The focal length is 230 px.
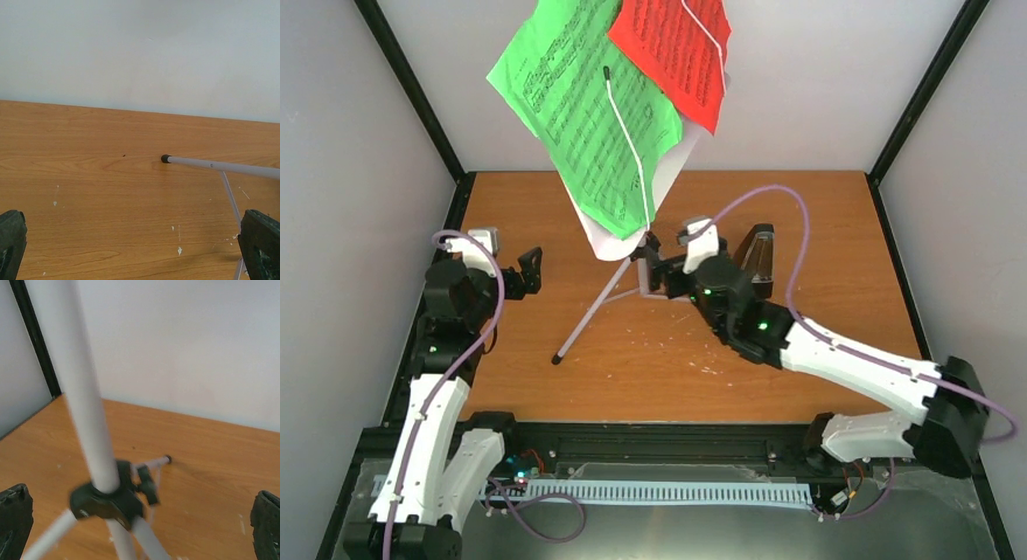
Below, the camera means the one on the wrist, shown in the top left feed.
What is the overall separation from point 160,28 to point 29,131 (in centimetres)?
36.5

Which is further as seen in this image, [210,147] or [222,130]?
[222,130]

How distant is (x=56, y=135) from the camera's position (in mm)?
491

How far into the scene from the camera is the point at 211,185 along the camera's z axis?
0.496 m

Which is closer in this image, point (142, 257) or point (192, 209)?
point (142, 257)

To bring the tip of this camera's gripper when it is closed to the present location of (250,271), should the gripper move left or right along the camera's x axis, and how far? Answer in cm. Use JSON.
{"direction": "right", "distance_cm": 4.5}

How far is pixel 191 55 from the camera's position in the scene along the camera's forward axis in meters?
0.562

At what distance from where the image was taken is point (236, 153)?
1.975 feet

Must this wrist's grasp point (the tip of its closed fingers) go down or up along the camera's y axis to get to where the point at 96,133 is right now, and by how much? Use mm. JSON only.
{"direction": "up", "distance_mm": 51}

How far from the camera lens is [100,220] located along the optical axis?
374 millimetres

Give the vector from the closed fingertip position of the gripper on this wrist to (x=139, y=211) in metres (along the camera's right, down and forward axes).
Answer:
(0.003, 0.092, 0.311)

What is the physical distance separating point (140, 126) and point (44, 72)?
10.43 inches

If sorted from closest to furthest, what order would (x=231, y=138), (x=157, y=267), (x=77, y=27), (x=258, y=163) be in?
1. (x=157, y=267)
2. (x=77, y=27)
3. (x=258, y=163)
4. (x=231, y=138)

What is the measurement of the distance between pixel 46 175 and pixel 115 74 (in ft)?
0.958

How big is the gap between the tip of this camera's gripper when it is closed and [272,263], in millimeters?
52

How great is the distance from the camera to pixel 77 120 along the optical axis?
543mm

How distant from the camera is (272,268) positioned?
8.0cm

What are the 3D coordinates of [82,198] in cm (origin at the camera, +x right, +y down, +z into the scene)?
(-10.1, 10.3, 39.5)

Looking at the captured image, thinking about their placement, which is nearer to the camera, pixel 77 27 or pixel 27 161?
pixel 27 161

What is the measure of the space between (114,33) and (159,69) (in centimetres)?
14.4

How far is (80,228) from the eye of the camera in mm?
355

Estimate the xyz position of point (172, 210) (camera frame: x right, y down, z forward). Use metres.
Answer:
(0.060, 0.130, 0.425)

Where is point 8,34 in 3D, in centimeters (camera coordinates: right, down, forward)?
(-27.2, -21.8, 45.6)

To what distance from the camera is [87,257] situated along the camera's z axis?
12.93 inches

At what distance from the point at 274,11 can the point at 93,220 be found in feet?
1.937

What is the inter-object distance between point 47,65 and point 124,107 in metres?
0.224

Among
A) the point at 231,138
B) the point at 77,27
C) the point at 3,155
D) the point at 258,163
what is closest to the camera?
the point at 3,155
